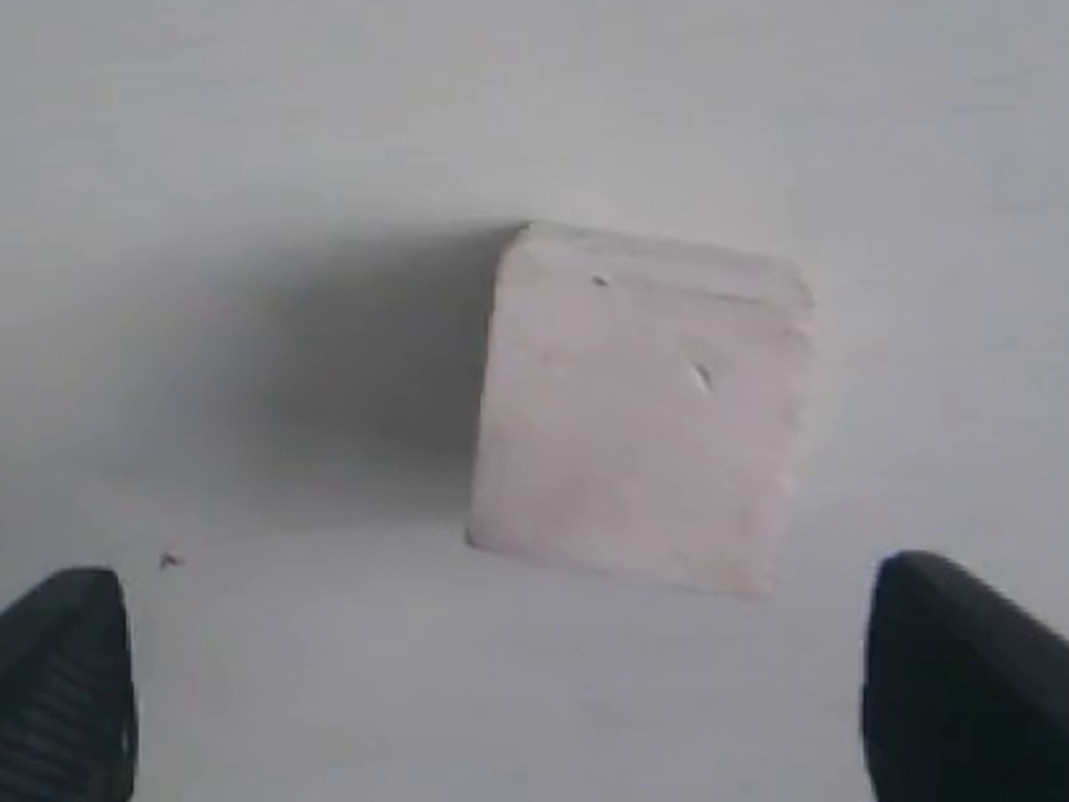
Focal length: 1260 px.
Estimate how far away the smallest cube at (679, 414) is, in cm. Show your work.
Physical size ≈ 3.9 cm
Edge pixels: (487, 387), (795, 431)
Size in pixels = √((795 − 487)² + (431 − 387)²) = 311 px
Depth = focal length × physical size ÷ size in pixels = 1260 × 3.9 ÷ 311 = 15.8 cm
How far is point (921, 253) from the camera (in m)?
0.189
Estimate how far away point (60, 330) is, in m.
0.215
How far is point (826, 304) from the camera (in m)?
0.193
